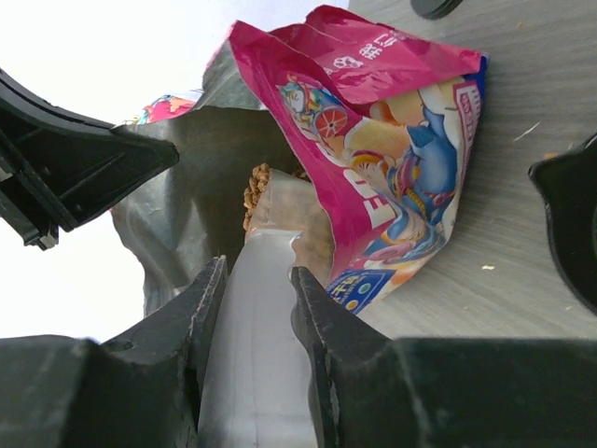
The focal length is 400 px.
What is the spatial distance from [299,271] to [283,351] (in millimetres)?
35

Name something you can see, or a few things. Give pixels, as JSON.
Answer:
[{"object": "clear plastic scoop", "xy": [259, 336]}]

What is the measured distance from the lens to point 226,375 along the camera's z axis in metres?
0.095

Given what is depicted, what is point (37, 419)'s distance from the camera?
0.030 meters

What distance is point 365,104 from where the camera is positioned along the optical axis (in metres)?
0.272

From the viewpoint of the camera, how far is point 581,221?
0.269 metres

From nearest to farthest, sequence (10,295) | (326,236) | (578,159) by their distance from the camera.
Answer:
(326,236), (578,159), (10,295)

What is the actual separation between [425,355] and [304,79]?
21.2 centimetres

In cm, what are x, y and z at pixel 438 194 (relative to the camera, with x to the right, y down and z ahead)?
(10.9, -2.3, 32.5)

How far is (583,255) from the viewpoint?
0.864 feet

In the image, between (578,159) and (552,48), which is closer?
(578,159)

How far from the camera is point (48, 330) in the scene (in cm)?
74.1

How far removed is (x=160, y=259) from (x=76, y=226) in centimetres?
6.3

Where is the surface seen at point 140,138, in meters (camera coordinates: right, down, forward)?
(-0.102, -0.055, 0.252)

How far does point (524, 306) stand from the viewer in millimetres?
333

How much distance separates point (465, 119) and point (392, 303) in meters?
0.233

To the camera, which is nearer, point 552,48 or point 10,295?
point 552,48

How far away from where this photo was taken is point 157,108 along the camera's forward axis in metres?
0.239
